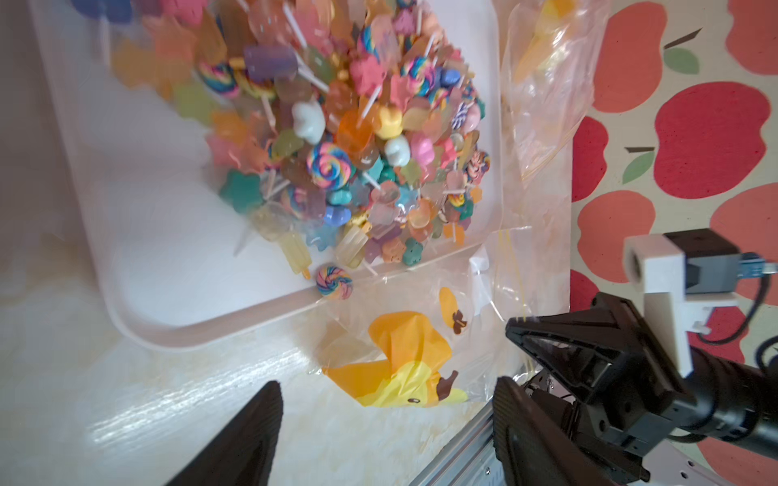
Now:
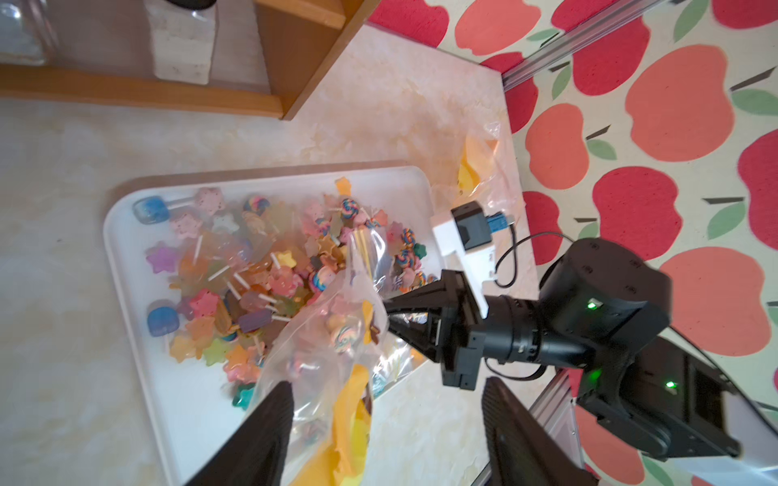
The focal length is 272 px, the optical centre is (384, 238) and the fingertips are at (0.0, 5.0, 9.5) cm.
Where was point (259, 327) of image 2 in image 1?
[273, 80]
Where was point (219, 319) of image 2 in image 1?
[203, 43]
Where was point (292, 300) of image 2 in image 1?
[328, 57]
